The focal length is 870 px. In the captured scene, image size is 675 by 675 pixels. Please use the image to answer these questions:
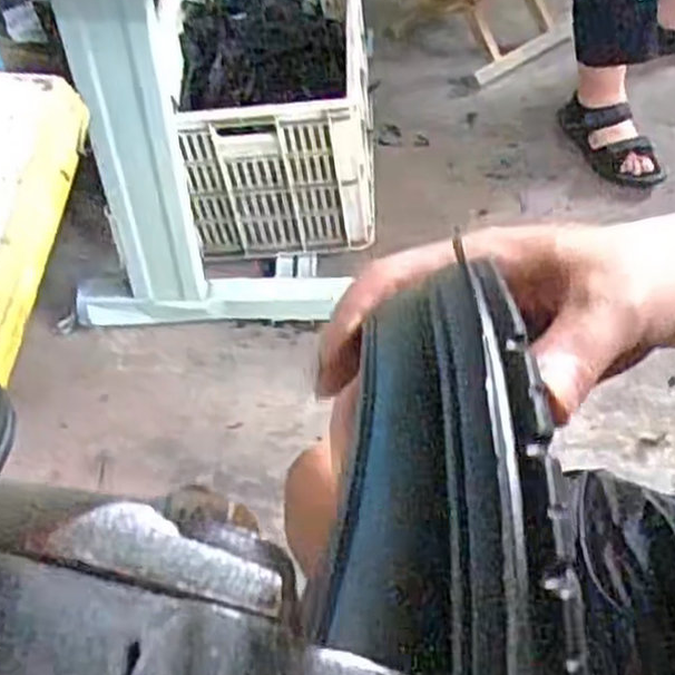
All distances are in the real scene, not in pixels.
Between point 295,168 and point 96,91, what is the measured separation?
34.6cm

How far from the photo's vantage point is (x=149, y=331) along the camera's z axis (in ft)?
4.68

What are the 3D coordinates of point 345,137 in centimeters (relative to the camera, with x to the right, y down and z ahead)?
(1.3, -31.0, 135.7)

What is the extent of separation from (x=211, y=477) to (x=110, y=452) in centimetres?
14.4

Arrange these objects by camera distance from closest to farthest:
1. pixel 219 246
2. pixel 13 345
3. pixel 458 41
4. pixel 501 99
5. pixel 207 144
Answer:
pixel 13 345 → pixel 207 144 → pixel 219 246 → pixel 501 99 → pixel 458 41

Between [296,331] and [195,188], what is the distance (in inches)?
11.21

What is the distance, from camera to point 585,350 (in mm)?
282

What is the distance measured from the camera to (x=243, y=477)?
126.3 cm

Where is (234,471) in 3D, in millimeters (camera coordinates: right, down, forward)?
(-150, 196, 1269)

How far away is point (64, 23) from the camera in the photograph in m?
1.08

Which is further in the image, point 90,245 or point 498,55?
point 498,55

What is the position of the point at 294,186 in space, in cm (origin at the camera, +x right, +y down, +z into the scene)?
(-7.0, -24.7, 143.2)

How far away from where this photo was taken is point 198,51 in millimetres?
1698

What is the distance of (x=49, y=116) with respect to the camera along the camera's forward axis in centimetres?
59.5

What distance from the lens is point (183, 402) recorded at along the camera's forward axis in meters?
1.31

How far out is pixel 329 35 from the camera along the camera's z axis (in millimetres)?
1705

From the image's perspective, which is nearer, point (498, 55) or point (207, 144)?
point (207, 144)

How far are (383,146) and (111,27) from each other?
0.78 meters

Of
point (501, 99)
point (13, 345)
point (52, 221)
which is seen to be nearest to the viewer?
point (13, 345)

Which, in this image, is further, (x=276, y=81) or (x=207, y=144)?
(x=276, y=81)

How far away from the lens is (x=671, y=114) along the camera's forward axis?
1.84 meters

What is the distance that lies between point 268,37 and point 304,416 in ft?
2.61

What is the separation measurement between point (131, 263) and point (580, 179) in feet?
2.89
